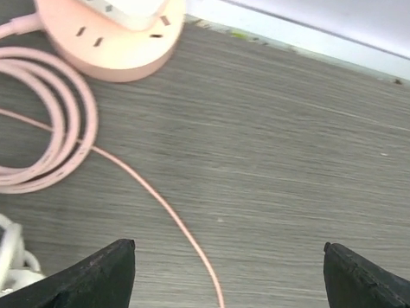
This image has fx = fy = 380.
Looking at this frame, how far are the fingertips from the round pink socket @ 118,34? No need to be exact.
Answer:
about 7 in
